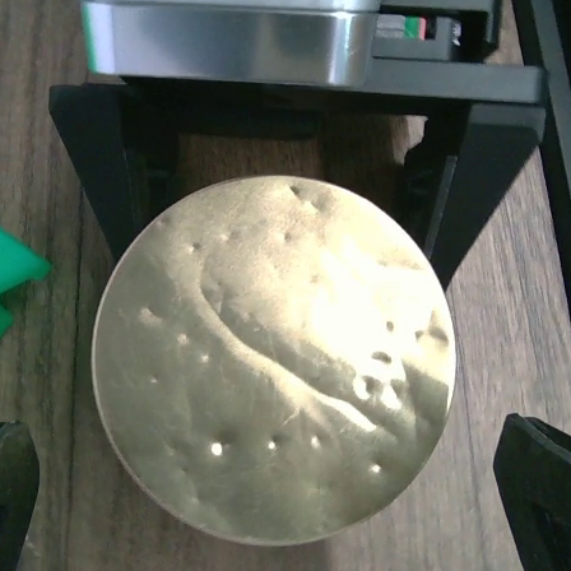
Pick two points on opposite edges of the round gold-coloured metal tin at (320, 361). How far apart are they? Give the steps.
Real size ≈ 8.1 cm
Edge pixels: (92, 361), (455, 361)
Apparent size = 455 − 92 = 363 px
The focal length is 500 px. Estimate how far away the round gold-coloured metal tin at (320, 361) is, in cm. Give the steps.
Depth = focal length × real size ÷ apparent size = 500 × 8.1 ÷ 363 = 11.2 cm
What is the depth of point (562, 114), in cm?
19.3
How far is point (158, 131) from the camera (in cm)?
15.8
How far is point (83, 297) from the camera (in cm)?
18.4
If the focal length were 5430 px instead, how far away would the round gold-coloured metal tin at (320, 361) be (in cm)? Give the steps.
Depth = focal length × real size ÷ apparent size = 5430 × 8.1 ÷ 363 = 121.2 cm
